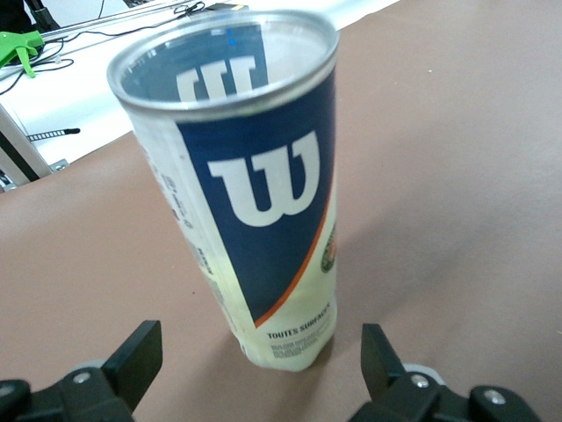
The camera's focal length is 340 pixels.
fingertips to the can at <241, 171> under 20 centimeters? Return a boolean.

true

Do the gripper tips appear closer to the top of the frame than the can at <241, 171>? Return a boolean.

false

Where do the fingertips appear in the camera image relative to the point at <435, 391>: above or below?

above

